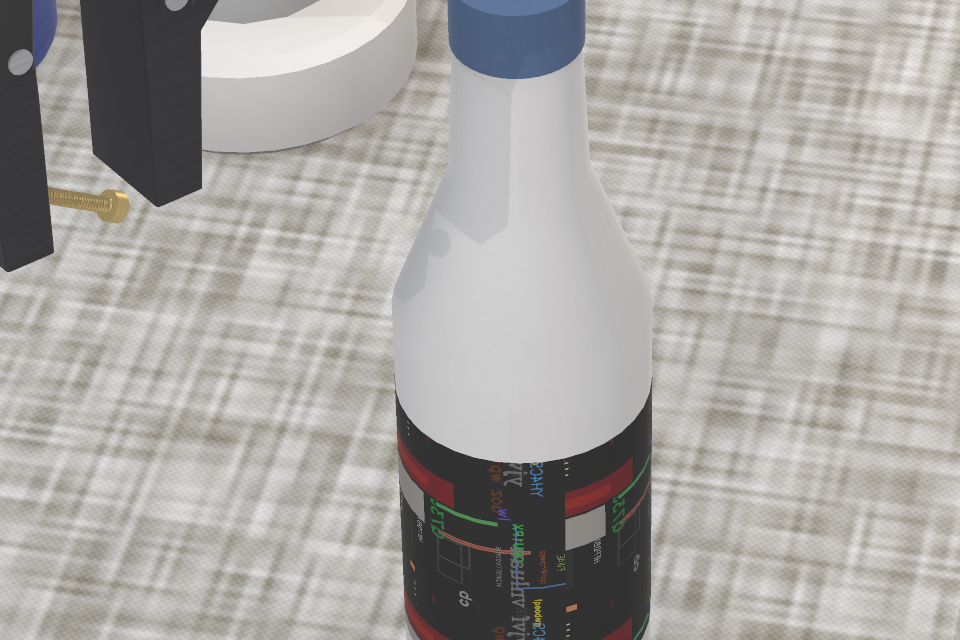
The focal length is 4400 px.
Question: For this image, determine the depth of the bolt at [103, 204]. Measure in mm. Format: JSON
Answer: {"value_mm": 763}

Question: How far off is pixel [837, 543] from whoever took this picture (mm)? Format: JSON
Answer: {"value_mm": 1148}

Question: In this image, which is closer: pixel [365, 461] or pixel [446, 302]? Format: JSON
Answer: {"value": "pixel [446, 302]"}

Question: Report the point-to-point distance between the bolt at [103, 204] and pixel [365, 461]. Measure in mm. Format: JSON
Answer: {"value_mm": 418}

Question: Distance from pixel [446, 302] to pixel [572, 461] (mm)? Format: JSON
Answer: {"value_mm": 50}

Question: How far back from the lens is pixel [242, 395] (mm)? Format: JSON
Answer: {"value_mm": 1196}

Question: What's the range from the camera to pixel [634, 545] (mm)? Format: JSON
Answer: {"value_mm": 1040}

